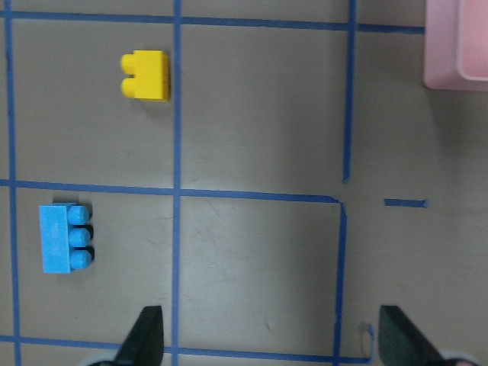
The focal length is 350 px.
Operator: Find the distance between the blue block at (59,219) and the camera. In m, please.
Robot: Around 0.487 metres
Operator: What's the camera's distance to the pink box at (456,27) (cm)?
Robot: Around 39.7 centimetres
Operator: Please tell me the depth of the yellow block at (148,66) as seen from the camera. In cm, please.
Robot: Around 46.6 centimetres
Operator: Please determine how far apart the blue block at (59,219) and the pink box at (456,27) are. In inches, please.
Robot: Around 21.7 inches
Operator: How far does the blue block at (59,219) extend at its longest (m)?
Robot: Around 0.098 metres
